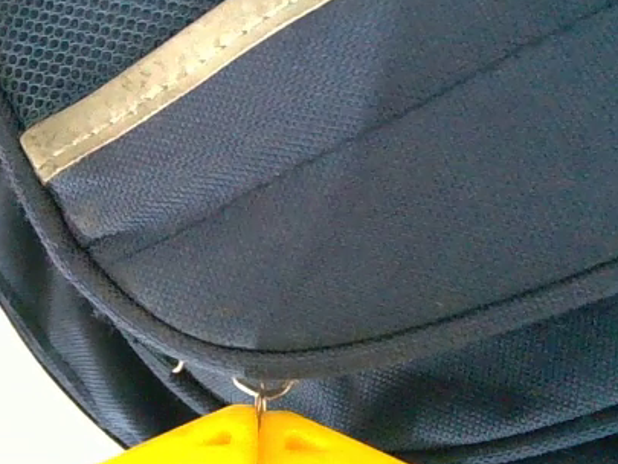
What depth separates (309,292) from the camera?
9.9cm

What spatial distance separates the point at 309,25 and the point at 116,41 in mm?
33

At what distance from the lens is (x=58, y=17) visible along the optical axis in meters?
0.10

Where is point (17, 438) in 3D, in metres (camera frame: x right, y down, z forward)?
(-0.110, 0.078, 0.219)

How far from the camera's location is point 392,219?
9.7 centimetres

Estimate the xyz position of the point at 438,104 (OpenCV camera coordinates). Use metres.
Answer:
(0.020, -0.020, 0.095)

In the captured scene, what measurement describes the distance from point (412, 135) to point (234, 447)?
0.05m

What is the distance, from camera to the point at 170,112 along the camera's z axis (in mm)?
98

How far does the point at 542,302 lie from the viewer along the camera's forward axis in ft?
0.31

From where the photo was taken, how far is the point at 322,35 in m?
0.09

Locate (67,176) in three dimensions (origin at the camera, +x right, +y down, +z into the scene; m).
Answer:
(-0.042, -0.010, 0.100)

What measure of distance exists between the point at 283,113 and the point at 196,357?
43 mm

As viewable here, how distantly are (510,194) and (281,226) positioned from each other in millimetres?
36

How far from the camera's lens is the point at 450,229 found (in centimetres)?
9.6

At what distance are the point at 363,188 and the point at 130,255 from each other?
0.140 ft

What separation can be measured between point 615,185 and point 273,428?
2.45 inches

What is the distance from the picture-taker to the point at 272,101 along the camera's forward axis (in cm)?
9.6

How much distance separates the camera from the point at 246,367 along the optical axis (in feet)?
0.32
